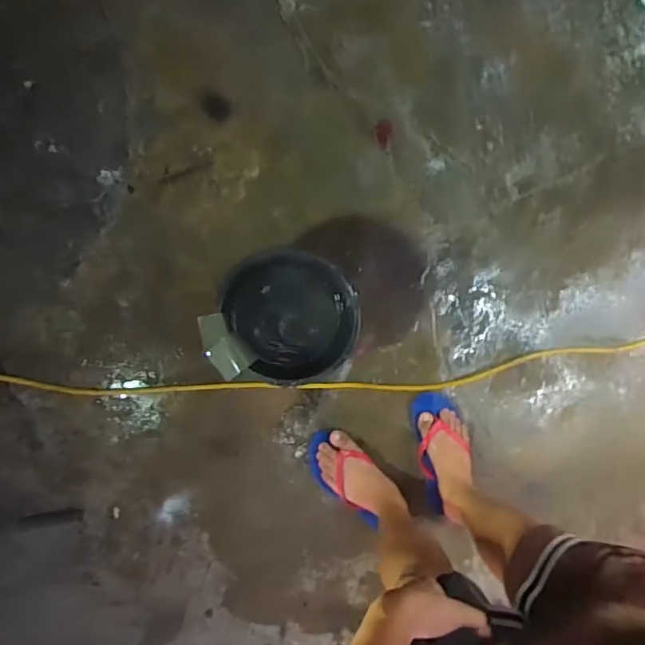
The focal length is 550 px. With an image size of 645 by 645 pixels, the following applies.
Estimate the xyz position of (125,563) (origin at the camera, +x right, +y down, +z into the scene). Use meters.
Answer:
(-0.428, 0.524, 1.197)

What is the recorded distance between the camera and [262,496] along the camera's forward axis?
1.218m

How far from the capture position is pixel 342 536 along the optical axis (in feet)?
4.082

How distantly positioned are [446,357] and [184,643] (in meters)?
0.886

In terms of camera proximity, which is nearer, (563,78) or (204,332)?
(204,332)

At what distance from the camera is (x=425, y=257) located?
1286 mm

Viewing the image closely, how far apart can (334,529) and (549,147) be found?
1032mm

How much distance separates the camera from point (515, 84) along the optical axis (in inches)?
51.59

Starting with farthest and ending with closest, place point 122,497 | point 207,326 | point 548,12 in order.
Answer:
1. point 548,12
2. point 122,497
3. point 207,326

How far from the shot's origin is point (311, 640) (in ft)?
4.084

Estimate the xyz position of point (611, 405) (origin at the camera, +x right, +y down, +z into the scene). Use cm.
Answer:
(71.6, 20.4, 136.0)

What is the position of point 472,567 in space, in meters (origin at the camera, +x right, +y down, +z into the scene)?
(0.348, 0.568, 1.273)

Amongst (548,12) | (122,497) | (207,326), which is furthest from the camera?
(548,12)

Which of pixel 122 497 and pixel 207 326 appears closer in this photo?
pixel 207 326

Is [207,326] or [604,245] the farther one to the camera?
[604,245]

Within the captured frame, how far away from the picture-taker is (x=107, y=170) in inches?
45.04

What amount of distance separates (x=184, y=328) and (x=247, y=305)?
396 mm

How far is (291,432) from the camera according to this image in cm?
123.5

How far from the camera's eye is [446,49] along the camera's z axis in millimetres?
1303

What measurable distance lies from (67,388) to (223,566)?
1.720ft

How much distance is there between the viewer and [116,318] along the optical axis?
1.209 meters

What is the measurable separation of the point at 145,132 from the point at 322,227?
43.7cm

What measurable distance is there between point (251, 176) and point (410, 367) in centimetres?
56.7
